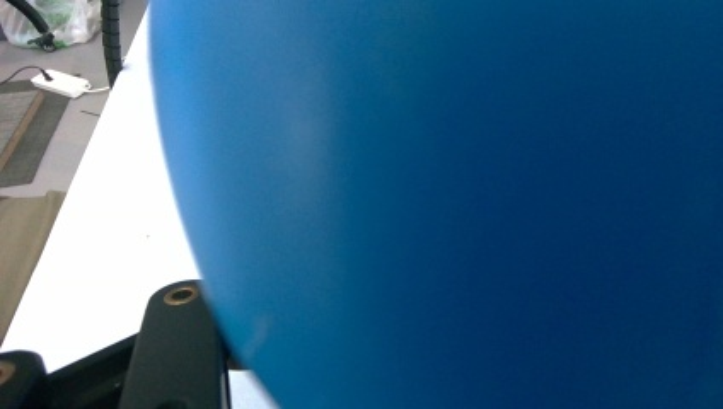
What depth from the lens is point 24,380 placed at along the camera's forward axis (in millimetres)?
65

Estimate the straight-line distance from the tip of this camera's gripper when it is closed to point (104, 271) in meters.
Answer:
0.159

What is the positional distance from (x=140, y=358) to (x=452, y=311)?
0.175 ft

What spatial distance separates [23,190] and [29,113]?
428mm

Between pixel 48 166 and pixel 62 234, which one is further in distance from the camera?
pixel 48 166

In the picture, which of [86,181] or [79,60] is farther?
[79,60]

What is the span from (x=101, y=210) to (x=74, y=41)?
198.3 cm

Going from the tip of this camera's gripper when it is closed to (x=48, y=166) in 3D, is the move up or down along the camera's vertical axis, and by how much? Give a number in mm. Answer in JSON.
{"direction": "up", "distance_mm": 129}

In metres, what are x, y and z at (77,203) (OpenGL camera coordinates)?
(-0.166, 0.000, -0.215)

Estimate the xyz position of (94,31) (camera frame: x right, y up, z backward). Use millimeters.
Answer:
(-1228, 796, -1695)

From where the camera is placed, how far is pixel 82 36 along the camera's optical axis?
165.8 centimetres

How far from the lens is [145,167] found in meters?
0.232

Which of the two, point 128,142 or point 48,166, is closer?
point 128,142

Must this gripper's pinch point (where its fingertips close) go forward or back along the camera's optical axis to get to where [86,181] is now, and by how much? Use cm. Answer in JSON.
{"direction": "forward", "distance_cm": 11.4}

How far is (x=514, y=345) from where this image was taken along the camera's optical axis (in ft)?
0.155

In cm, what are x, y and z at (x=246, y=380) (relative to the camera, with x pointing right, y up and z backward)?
(-4.7, -7.3, -15.1)

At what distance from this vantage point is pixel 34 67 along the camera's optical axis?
155.3cm

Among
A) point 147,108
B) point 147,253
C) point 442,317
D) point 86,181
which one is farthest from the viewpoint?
point 147,108

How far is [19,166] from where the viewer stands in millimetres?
1191

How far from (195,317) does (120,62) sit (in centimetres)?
31.3

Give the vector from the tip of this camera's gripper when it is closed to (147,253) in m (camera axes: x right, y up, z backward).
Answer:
(-0.120, -0.019, -0.080)

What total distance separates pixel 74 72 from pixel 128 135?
1713mm

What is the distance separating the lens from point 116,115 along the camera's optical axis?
10.52 inches

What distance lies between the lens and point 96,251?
0.194 m

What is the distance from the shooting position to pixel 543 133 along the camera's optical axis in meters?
0.042

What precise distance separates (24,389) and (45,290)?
0.150 metres

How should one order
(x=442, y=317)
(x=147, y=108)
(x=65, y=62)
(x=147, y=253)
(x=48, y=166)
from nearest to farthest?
(x=442, y=317)
(x=147, y=253)
(x=147, y=108)
(x=48, y=166)
(x=65, y=62)
